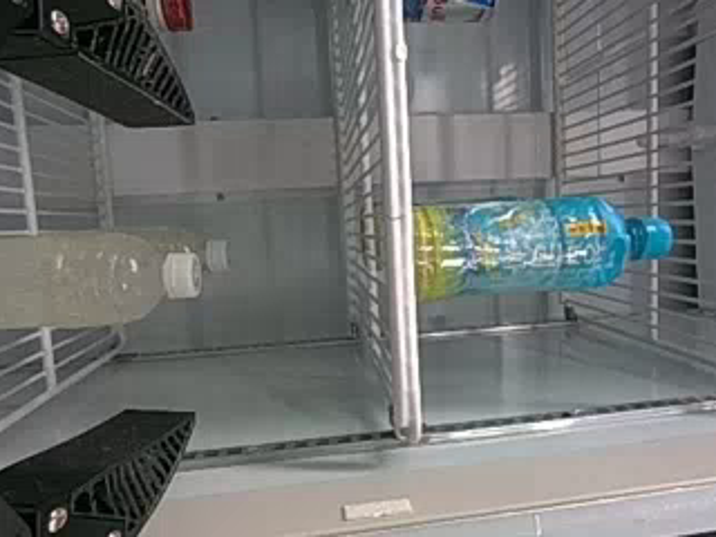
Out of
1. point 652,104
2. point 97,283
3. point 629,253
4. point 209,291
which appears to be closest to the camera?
point 97,283

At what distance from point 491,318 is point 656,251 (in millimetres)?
321

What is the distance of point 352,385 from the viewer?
43.3 cm

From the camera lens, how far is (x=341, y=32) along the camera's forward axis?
0.568m

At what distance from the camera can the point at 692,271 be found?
648 millimetres

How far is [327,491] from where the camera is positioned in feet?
0.877

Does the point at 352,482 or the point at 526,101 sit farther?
the point at 526,101

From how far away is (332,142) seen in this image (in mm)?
591

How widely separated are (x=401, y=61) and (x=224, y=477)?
0.852ft

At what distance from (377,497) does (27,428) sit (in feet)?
0.971

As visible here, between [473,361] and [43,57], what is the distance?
17.04 inches

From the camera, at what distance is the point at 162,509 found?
259mm

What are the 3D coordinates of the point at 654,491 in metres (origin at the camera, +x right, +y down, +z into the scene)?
(0.154, 0.116, 0.247)

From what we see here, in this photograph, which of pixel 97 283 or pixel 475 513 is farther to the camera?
pixel 97 283

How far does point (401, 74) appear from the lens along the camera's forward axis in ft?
0.863

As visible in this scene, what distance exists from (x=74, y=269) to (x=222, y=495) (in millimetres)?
165

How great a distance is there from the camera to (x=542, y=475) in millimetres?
268

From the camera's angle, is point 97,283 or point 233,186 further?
point 233,186

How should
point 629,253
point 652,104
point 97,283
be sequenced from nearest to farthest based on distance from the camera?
1. point 97,283
2. point 629,253
3. point 652,104

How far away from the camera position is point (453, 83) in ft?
2.044

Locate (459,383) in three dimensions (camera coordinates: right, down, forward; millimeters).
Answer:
(88, 100, 419)

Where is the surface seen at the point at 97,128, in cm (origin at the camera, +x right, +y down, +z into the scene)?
(-29.7, -16.0, 55.9)

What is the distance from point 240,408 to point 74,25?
1.060 ft
